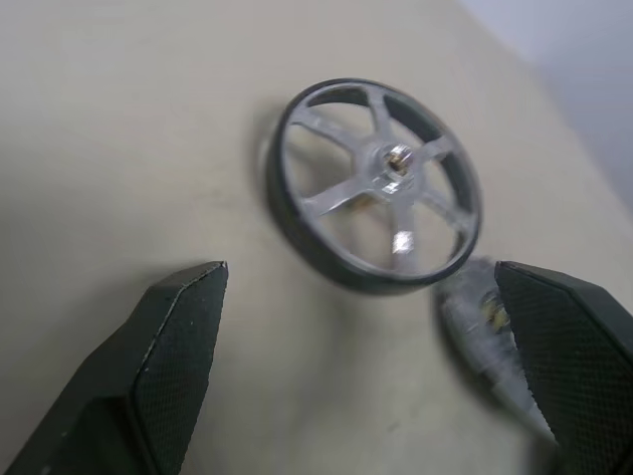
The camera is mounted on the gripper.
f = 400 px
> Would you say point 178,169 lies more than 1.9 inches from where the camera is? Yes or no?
Yes
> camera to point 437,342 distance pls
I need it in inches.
5.5 inches
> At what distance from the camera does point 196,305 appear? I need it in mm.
79 millimetres
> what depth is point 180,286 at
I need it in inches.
2.9 inches
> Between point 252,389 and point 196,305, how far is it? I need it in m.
0.027 metres
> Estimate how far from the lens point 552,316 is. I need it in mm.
76 millimetres
